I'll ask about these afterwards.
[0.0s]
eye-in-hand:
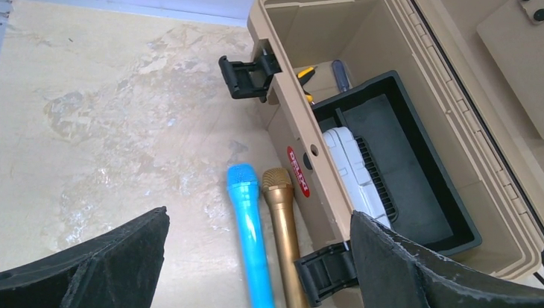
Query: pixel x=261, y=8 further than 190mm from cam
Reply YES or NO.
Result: YES
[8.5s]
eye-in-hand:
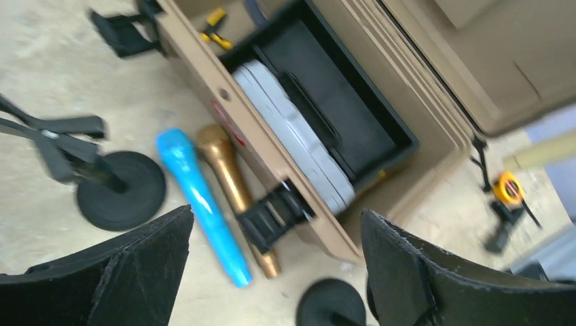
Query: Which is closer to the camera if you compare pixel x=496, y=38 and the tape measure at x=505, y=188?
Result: pixel x=496, y=38
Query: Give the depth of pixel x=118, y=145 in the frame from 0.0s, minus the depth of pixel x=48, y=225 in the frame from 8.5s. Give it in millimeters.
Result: 116mm
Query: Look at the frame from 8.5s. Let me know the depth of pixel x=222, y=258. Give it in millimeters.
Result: ~390mm
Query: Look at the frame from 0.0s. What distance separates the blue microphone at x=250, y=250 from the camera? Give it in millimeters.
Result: ~440mm
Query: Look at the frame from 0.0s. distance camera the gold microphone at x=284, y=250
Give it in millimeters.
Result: ~456mm
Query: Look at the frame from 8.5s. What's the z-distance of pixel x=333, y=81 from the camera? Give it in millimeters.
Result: ~458mm
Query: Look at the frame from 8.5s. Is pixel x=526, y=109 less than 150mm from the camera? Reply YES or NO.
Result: NO
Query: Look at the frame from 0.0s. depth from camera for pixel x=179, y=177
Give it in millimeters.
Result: ~483mm
